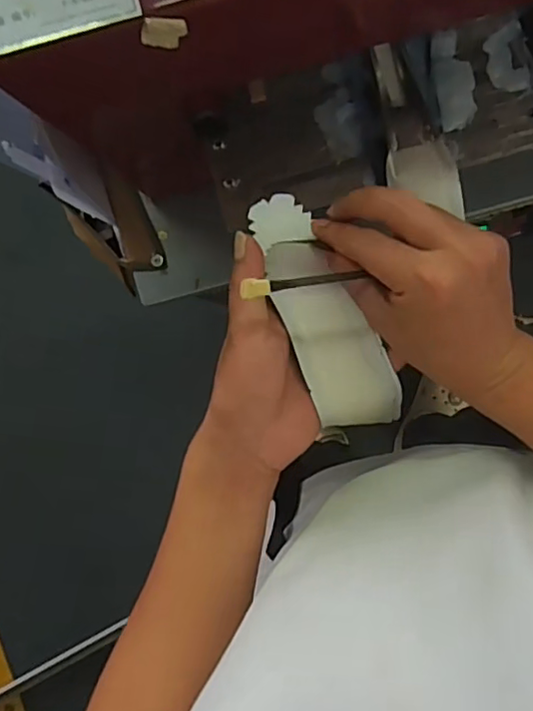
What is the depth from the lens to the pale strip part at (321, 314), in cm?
37.6
